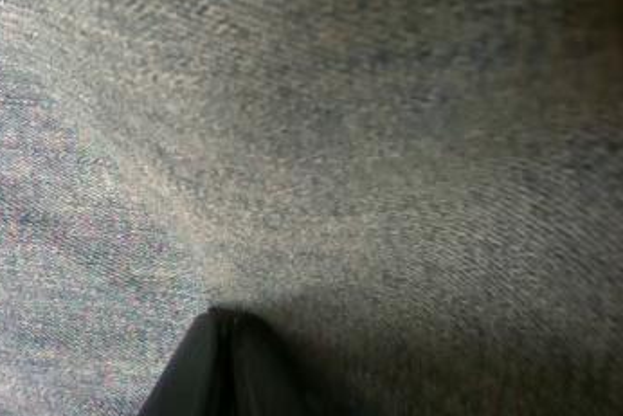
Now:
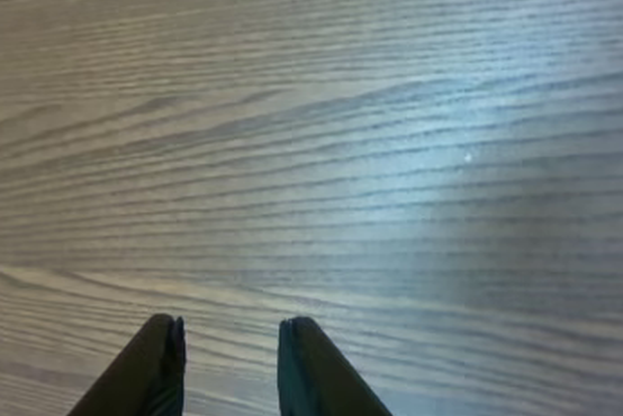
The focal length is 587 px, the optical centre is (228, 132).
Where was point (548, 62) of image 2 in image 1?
out of view
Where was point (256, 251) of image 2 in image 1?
out of view
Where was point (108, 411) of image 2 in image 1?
on the gripper
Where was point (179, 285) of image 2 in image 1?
out of view
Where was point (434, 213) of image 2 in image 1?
out of view
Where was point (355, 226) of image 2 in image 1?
out of view
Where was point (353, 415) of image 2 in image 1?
on the gripper
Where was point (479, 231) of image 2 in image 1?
out of view
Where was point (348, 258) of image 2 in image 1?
out of view
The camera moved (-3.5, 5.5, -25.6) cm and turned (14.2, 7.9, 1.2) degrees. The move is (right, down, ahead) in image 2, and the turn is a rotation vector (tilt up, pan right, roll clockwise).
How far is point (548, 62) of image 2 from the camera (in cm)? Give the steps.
Same point in image 1: out of view, so can't triangulate
Depth by eye ≈ 29.5 cm
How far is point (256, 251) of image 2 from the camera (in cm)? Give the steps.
Same point in image 1: out of view, so can't triangulate
Depth by eye ≈ 35.8 cm
